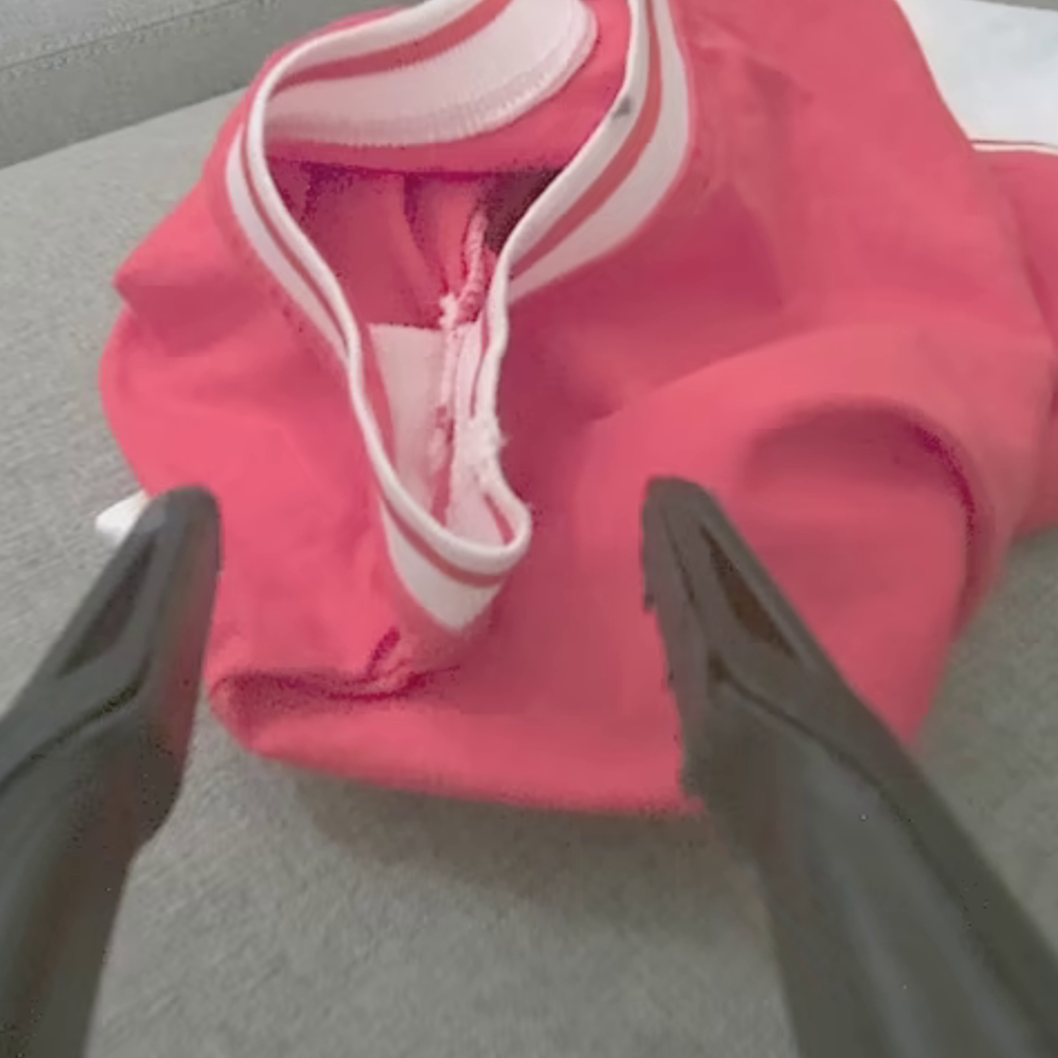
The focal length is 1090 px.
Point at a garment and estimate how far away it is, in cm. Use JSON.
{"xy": [597, 244], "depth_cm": 15.2}
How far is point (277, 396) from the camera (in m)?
0.17
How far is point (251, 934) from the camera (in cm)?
14.8
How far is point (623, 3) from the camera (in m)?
0.18
